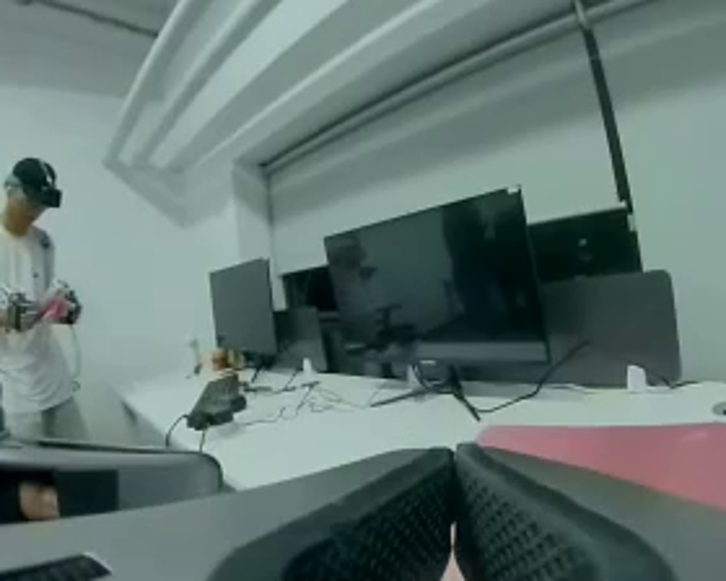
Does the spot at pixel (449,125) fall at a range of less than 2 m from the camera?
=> yes
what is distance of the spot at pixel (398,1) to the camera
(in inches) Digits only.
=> 45.6
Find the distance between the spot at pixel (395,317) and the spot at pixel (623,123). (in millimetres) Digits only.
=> 839
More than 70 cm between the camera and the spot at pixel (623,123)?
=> yes
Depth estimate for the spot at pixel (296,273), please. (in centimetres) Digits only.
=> 217.7
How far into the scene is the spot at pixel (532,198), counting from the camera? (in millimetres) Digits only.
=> 1126
